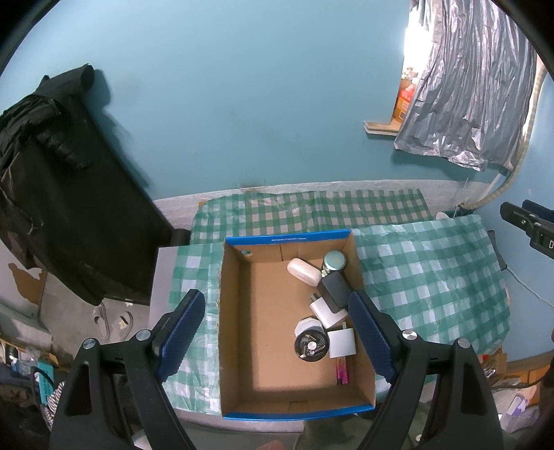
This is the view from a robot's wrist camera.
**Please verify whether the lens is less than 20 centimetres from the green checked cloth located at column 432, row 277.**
no

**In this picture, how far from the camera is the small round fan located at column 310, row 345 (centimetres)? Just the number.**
31.8

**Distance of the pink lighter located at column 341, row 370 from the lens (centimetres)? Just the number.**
32.0

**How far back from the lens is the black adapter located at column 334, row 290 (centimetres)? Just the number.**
34.8

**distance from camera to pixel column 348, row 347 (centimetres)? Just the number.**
31.6

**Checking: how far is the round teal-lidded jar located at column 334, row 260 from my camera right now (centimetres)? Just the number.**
38.0

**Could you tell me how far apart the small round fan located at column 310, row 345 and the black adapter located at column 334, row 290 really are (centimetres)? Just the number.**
10.4

